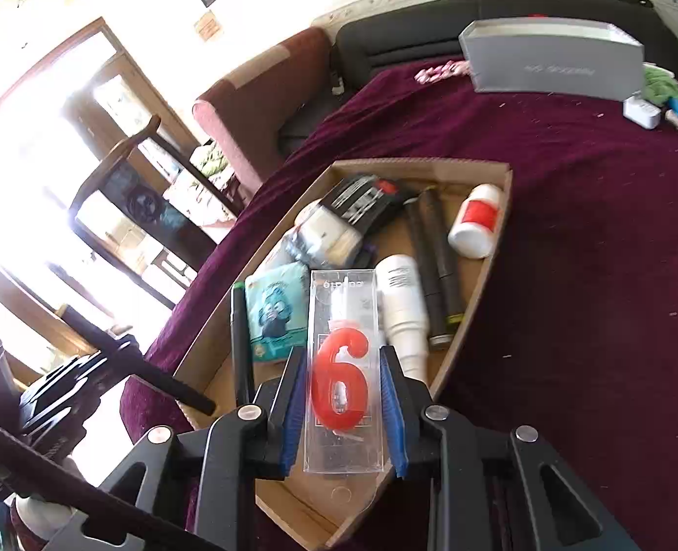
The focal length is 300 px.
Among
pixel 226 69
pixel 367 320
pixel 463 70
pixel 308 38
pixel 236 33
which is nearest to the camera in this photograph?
pixel 367 320

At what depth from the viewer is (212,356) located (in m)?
0.262

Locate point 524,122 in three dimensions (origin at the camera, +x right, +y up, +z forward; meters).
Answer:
(0.231, 0.192, 0.288)

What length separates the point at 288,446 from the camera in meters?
0.070

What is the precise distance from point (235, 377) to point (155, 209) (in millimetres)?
715

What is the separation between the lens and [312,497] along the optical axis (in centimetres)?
15.9

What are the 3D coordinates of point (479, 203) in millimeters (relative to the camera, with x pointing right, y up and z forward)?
(105, 54, 203)

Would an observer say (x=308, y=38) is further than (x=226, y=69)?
No

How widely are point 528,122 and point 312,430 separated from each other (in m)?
0.394

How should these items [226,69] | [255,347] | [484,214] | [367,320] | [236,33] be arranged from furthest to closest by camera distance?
[226,69] > [236,33] > [255,347] > [484,214] > [367,320]

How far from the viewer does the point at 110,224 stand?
91.29 inches

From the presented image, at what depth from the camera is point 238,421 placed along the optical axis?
71 mm

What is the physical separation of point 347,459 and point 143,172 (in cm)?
316.4

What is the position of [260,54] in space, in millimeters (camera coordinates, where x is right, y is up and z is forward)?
(-396, 1117, 1187)

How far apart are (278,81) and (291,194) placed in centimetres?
121.5

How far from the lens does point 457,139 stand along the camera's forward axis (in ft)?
1.035

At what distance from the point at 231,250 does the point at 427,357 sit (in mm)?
283

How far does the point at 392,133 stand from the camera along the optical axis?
0.390 metres

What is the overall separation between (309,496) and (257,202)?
37.0cm

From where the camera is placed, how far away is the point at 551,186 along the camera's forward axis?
220 millimetres

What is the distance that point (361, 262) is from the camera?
0.807 feet

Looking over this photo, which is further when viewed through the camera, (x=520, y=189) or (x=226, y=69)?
(x=226, y=69)

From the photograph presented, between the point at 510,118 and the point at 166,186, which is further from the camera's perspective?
the point at 166,186
